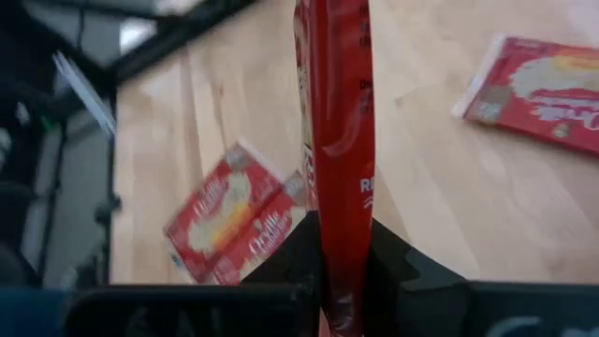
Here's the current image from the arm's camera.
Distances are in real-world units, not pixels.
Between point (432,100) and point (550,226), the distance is 16.4 cm.
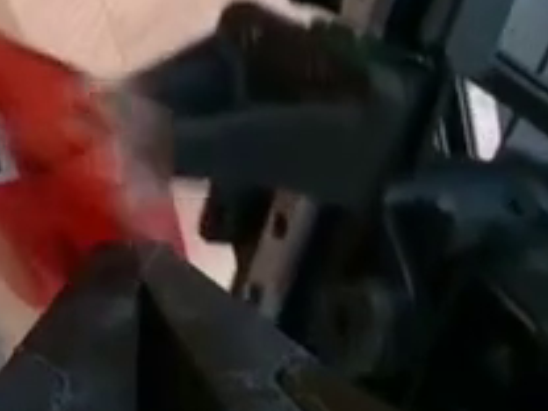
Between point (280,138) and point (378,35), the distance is 3.4 cm.
